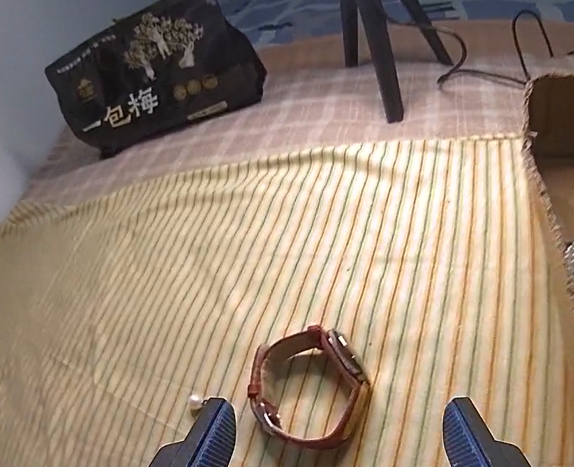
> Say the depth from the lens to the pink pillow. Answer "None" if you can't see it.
None
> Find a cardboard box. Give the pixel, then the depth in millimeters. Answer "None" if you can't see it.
564,255, 126 mm
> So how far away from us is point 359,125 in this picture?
338 mm
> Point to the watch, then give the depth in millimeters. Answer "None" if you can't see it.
312,393, 195 mm
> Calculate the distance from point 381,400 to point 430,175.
156 mm
